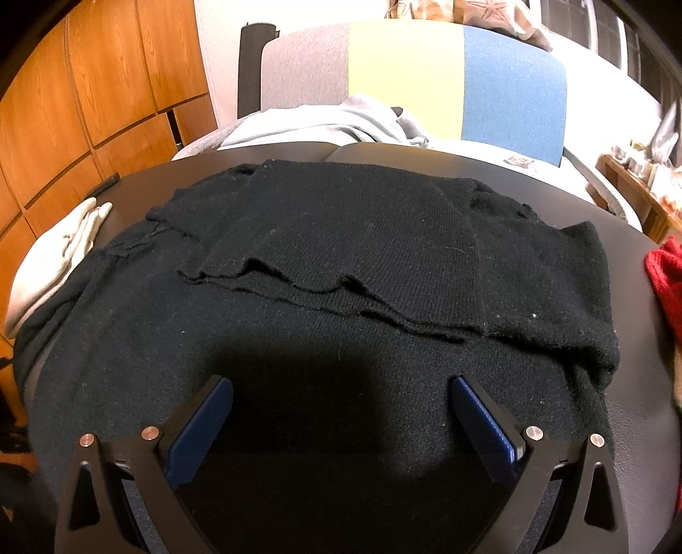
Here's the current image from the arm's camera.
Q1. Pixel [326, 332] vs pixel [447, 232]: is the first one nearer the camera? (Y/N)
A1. Y

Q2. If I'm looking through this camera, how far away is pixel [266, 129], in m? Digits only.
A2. 0.652

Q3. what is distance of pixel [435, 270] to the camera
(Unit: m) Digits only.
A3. 0.143

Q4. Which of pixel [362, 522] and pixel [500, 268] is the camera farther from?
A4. pixel [500, 268]

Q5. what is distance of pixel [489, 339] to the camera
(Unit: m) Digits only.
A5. 0.118

